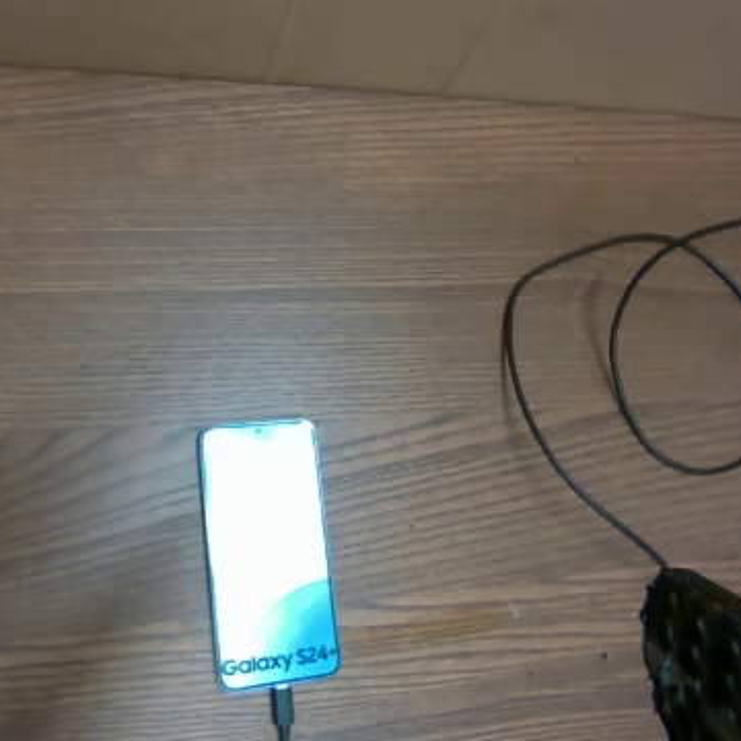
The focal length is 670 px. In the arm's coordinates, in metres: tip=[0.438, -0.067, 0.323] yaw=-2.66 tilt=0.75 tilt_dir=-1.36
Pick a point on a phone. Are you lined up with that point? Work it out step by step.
Phone: pixel (266, 534)
Where the gripper would land if it went straight down: (144, 560)
Offset right in the image ~ 0.073 m
Offset up in the image ~ 0.017 m
Image right, in the arm's axes = (cos(yaw), sin(yaw)) = (cos(-2.66), sin(-2.66)) = (-0.886, -0.463)
Image up, in the arm's axes = (-sin(yaw), cos(yaw)) = (0.463, -0.886)
Move = offset right * image right + offset up * image up = 0.073 * (-0.886, -0.463) + 0.017 * (0.463, -0.886) = (-0.057, -0.049) m
Goal = tip + move = (0.438, -0.067) + (-0.057, -0.049) = (0.381, -0.116) m
Distance to move = sqrt((-0.057)**2 + (-0.049)**2) = 0.075 m
Lined up (within 0.02 m)? 0.075 >= 0.02, so no
